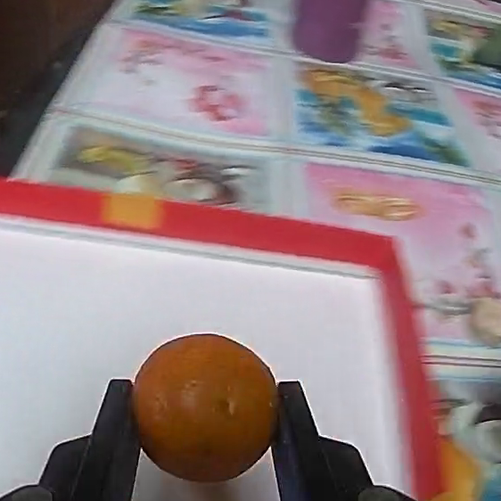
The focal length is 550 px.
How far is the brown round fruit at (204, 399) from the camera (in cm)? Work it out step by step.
True size ≈ 3.4 cm
Edge pixels: (204, 334), (204, 481)
Size in pixels = 481 - 334 = 147 px
Depth = focal length * true size / size in pixels = 550 * 3.4 / 147 = 12.7 cm
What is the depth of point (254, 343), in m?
0.235
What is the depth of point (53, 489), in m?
0.083
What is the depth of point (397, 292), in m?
0.239
